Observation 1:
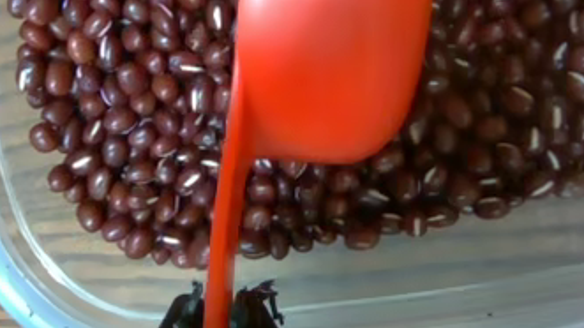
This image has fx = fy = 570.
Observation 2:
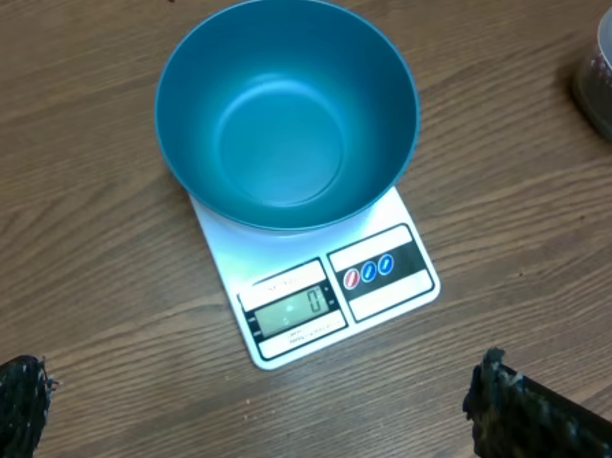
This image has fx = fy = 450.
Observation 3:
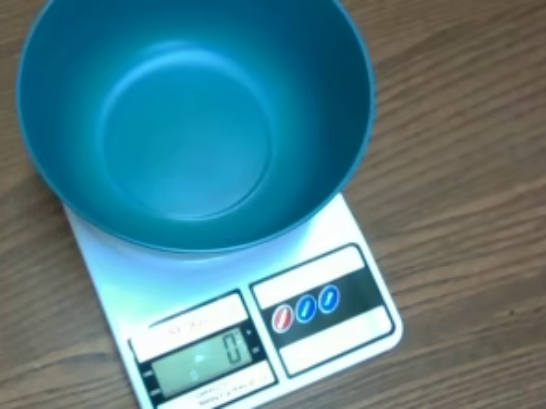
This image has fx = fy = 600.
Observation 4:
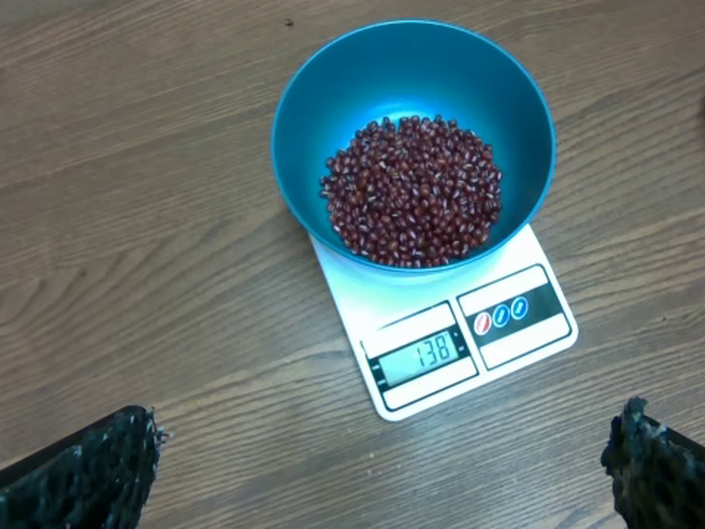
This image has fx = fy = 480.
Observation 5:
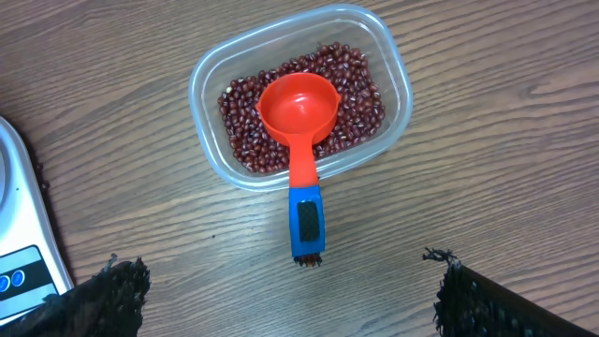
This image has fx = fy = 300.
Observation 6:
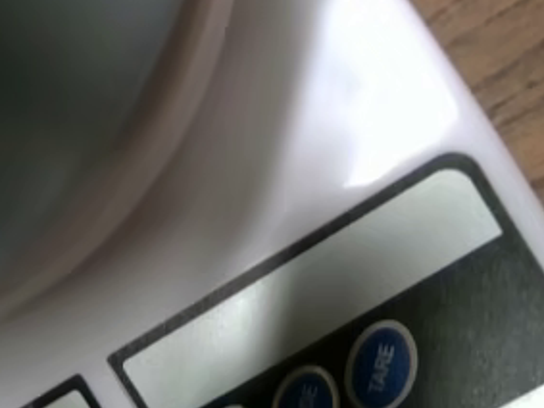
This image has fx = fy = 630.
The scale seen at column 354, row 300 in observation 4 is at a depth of 0.33 m.
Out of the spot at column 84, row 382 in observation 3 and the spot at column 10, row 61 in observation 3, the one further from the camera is the spot at column 10, row 61 in observation 3.
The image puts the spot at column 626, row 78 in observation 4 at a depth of 0.40 m.
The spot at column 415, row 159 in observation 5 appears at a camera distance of 0.29 m.
